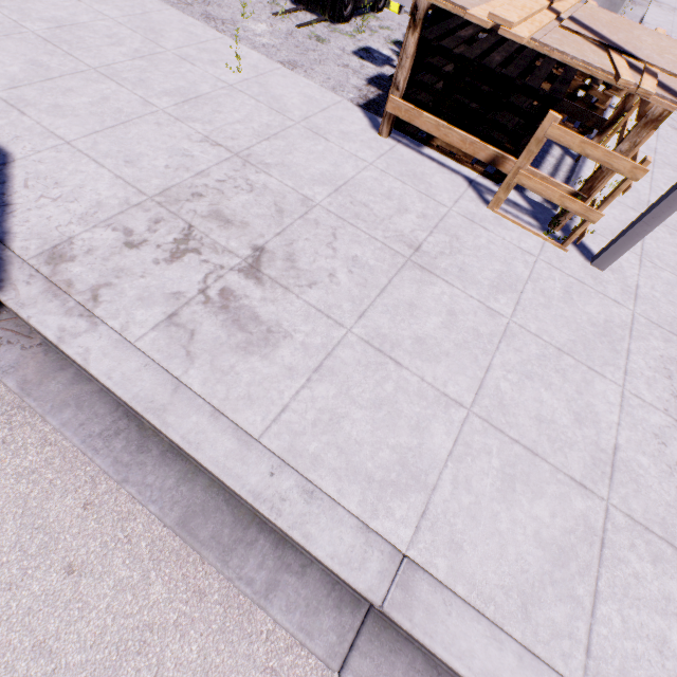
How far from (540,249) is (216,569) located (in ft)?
15.7

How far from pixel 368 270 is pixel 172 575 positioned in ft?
9.73

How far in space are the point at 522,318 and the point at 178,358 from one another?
337 cm

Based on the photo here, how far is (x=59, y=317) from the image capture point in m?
2.62

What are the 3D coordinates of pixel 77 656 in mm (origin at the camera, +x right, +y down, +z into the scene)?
(-1462, 1782, 1897)

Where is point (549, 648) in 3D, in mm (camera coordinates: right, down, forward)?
(1314, 1933, 2107)

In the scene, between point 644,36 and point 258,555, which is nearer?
point 258,555

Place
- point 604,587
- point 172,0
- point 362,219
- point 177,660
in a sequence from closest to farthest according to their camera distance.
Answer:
point 177,660, point 604,587, point 362,219, point 172,0

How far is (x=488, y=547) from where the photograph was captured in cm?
235

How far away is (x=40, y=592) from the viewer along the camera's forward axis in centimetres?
200

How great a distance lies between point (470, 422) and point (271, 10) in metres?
9.45

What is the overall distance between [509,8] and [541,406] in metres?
4.13

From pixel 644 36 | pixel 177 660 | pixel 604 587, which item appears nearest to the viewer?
pixel 177 660

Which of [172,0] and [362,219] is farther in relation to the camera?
[172,0]

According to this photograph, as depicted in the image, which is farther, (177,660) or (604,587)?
(604,587)

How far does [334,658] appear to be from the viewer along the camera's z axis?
2.04 m

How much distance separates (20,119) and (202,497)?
4623mm

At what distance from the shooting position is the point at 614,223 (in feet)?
16.5

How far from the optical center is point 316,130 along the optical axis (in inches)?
190

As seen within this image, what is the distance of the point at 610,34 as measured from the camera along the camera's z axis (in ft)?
13.3

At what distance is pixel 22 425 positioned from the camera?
244 centimetres

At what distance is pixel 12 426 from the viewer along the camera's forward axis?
7.95ft

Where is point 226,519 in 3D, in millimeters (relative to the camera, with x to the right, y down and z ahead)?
(-762, 1239, 2312)
